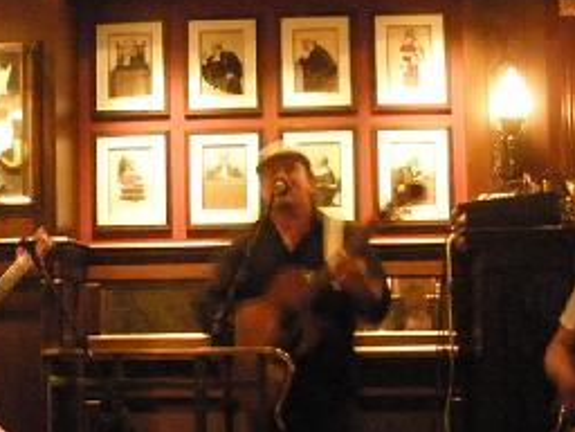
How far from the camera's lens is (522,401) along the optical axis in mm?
4601

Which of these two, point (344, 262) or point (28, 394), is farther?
point (28, 394)

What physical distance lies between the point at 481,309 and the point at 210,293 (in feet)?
3.55

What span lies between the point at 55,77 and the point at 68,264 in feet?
2.96

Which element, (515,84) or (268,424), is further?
(515,84)

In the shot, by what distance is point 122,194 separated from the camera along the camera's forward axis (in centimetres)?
645

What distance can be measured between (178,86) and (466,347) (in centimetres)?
232

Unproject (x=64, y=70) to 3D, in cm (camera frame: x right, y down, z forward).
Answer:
(-109, -70, 625)

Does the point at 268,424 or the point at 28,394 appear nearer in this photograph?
the point at 268,424

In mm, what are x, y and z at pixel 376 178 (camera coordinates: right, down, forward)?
(435, -181, 6457)

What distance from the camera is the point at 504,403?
461 centimetres

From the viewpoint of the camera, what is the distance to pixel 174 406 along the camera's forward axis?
19.7 feet

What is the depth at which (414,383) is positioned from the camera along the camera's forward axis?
19.4 feet

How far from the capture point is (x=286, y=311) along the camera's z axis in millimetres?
4885

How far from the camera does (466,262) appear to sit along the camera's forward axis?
4.88 metres

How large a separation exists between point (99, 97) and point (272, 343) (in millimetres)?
2149

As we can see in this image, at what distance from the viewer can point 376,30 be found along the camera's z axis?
6.52m

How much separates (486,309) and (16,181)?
248 centimetres

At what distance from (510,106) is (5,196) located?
2470mm

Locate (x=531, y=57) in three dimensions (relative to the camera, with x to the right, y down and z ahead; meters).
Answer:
(1.19, -0.77, 6.49)

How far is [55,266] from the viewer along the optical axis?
19.2 feet
